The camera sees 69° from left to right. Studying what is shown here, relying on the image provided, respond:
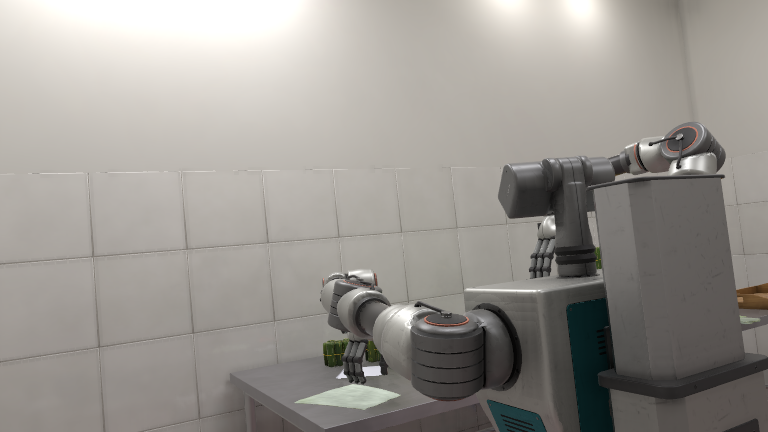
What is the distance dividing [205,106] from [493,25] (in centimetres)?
154.5

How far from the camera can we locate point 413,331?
802mm

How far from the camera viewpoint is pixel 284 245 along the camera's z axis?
2225mm

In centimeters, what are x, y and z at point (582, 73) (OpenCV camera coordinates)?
(111.3, -79.9, 315.7)

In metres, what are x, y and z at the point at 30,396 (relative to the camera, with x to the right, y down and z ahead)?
(-1.115, 0.569, 1.776)

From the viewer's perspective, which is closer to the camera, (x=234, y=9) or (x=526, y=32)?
(x=234, y=9)

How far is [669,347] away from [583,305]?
12.6 centimetres

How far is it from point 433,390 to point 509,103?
2.320 m

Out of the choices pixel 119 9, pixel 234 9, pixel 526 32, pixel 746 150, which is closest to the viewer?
pixel 119 9

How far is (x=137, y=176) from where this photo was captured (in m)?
1.993

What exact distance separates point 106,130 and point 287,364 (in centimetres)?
105.7

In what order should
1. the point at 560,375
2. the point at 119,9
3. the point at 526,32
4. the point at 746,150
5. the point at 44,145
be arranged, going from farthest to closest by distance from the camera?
the point at 746,150
the point at 526,32
the point at 119,9
the point at 44,145
the point at 560,375

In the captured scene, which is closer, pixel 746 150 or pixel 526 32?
pixel 526 32

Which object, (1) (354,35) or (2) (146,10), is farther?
(1) (354,35)

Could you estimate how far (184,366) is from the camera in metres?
2.002

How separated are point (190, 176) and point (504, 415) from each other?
1582mm

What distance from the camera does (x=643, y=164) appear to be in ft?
4.238

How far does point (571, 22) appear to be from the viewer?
3157 millimetres

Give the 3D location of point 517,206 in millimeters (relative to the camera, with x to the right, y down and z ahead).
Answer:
(226, -16, 952)

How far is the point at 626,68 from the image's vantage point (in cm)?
334.6

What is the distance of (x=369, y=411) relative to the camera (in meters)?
1.372

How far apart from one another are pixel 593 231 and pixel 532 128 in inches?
26.35

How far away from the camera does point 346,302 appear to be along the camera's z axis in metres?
1.081
